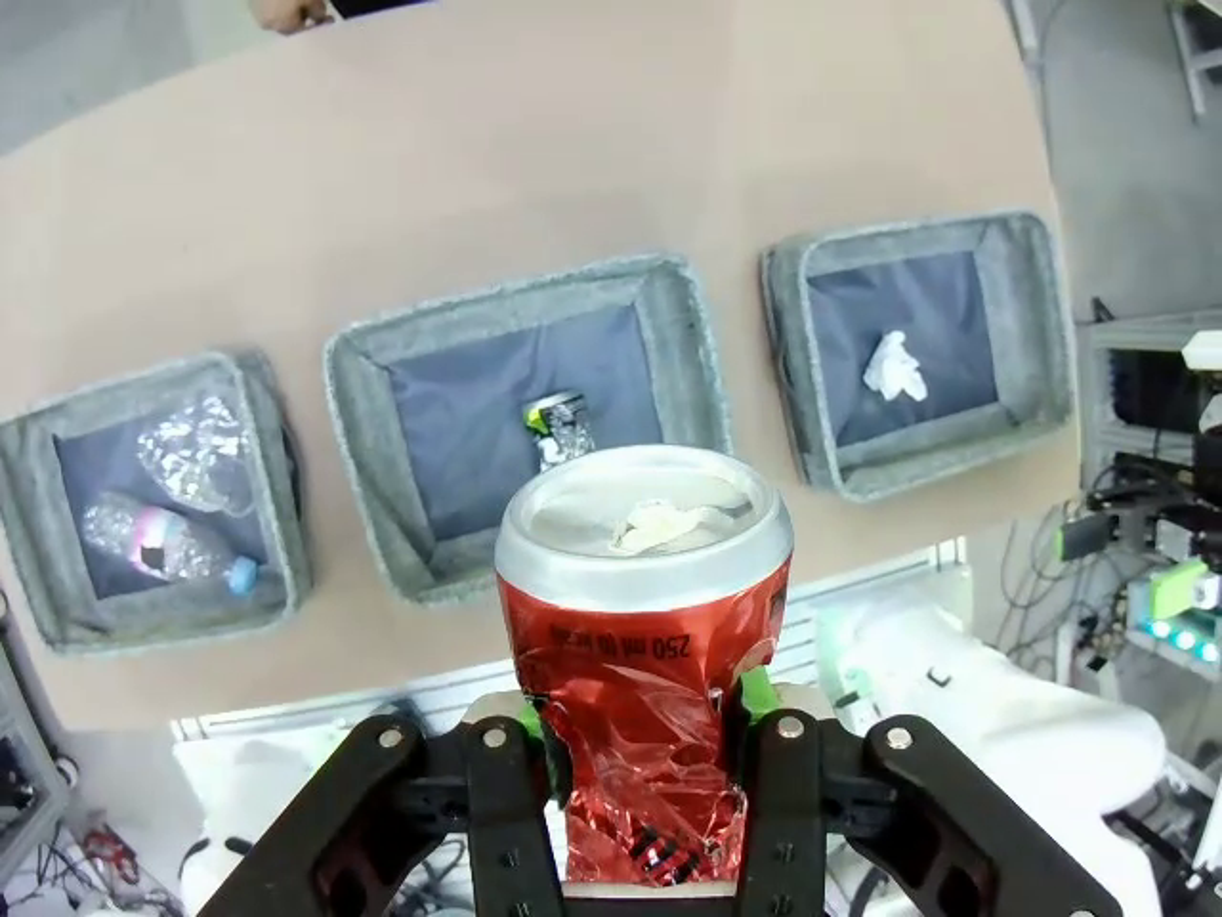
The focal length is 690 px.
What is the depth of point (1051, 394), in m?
0.609
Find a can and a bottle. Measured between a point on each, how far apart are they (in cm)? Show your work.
Can: at (558, 421), depth ≈ 53.8 cm
Bottle: at (167, 545), depth ≈ 49.4 cm
Gap across the image ≈ 34.6 cm
Depth gap = 53.8 - 49.4 = 4.4 cm
Total distance = √(gap across the image² + depth gap²) = √(34.6² + 4.4²) = 34.9 cm
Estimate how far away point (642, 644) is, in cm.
10.8
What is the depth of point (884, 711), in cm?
77.6
